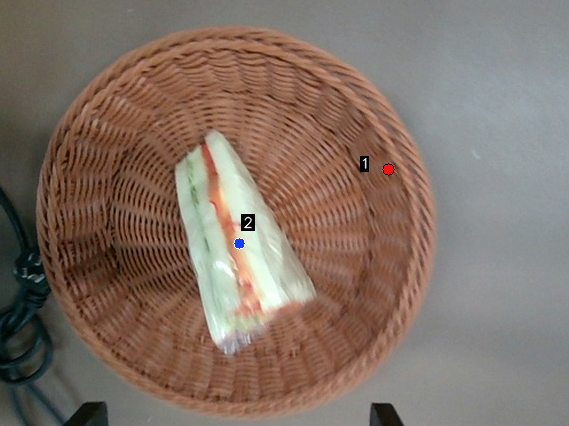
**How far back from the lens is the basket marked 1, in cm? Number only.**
31.4

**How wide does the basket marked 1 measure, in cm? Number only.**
28.6

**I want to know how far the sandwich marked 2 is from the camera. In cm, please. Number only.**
27.9

